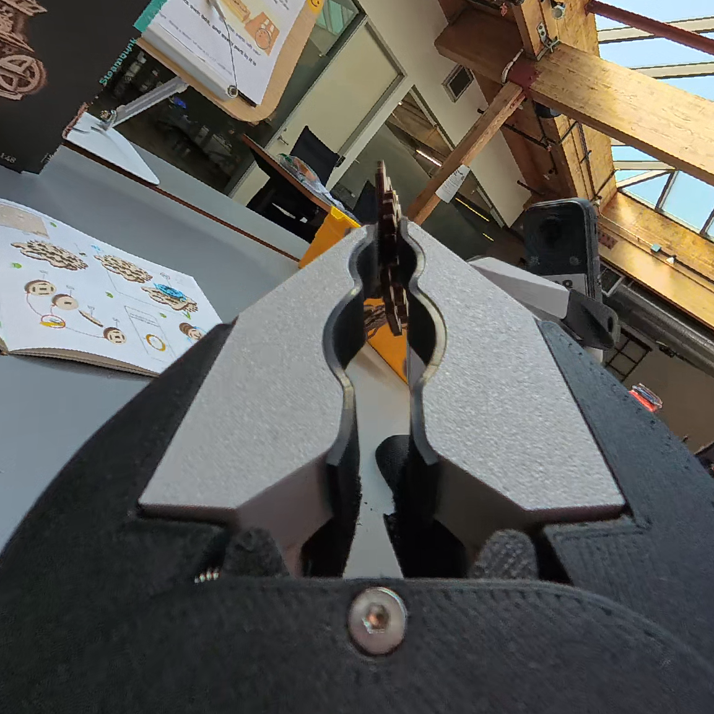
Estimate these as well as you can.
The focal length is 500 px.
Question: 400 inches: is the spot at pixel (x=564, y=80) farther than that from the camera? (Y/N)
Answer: N

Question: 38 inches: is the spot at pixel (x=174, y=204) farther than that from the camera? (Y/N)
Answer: N

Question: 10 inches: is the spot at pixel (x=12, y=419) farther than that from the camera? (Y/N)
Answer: N

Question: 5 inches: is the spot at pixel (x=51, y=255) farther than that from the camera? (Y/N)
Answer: Y

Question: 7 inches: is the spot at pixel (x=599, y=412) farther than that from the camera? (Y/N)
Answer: N

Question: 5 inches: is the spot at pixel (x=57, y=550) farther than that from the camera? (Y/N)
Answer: N

